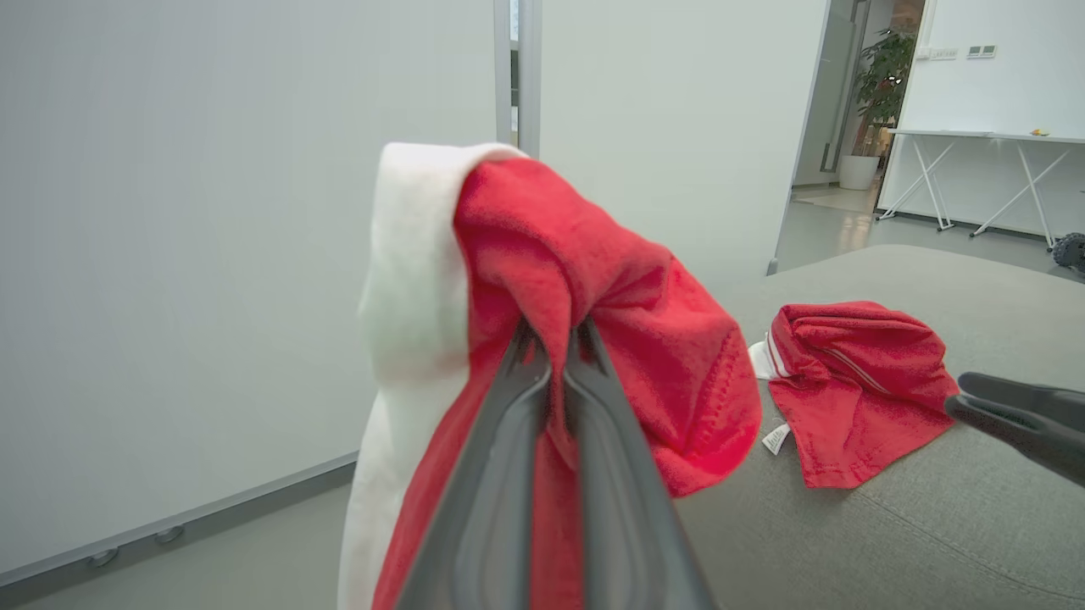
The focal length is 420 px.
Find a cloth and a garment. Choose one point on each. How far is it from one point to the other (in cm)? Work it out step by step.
Cloth: pixel (498, 251), depth ≈ 8.8 cm
Garment: pixel (845, 354), depth ≈ 41.0 cm
Offset across the image ≈ 32.1 cm
Depth offset = 41.0 - 8.8 = 32.2 cm
Total distance = √(offset across the image² + depth offset²) = √(32.1² + 32.2²) = 45.5 cm
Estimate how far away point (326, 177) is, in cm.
57.5
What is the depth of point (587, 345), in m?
0.09
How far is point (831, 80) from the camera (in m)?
4.00
